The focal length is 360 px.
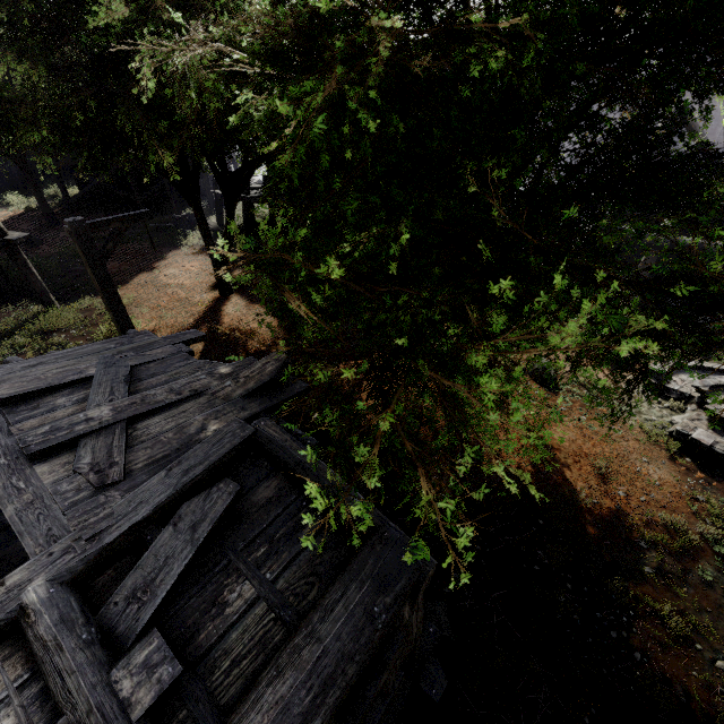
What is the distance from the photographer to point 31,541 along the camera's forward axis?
324 centimetres

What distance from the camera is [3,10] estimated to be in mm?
7414

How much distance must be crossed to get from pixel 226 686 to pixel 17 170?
3806cm

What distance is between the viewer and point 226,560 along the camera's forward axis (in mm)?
3340

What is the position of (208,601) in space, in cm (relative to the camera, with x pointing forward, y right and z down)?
(310, -131, 205)

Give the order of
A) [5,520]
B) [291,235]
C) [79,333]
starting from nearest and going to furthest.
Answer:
[291,235] → [5,520] → [79,333]

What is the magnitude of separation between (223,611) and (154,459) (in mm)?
1877

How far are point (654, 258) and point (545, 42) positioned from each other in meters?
15.6

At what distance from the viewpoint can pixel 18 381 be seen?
17.0 feet

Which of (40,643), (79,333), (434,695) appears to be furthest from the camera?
(79,333)

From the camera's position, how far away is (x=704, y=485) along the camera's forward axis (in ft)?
25.9

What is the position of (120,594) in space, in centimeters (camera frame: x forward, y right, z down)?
(299, -200, 192)

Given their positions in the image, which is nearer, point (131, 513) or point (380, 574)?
point (380, 574)

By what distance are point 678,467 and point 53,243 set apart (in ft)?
91.6

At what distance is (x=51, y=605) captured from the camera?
2.81 m

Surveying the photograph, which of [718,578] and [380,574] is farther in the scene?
[718,578]

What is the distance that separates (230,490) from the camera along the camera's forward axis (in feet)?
11.6

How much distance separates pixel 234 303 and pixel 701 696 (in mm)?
15239

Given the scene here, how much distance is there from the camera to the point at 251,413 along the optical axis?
16.4 feet

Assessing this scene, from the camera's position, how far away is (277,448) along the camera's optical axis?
4062 millimetres

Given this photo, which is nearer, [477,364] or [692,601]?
[477,364]

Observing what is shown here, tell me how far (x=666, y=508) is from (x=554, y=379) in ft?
13.1

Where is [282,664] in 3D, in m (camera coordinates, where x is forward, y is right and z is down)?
(2.52, -0.55, 2.10)
